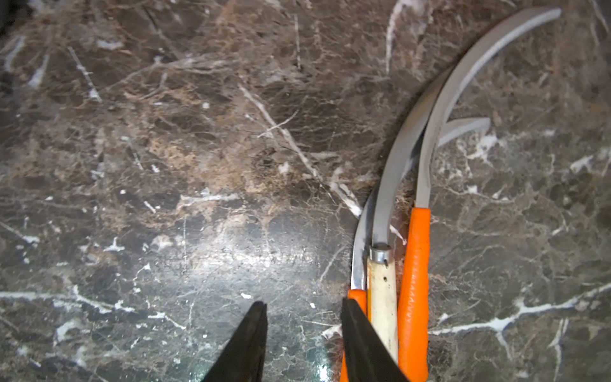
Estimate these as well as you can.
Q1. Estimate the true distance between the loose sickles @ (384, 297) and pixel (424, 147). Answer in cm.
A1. I get 11.0 cm.

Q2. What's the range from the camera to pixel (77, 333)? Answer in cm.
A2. About 17.3 cm from the camera.

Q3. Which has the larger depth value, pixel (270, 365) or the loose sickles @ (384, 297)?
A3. Farther: pixel (270, 365)

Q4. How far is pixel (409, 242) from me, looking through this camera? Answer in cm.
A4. About 17.3 cm.

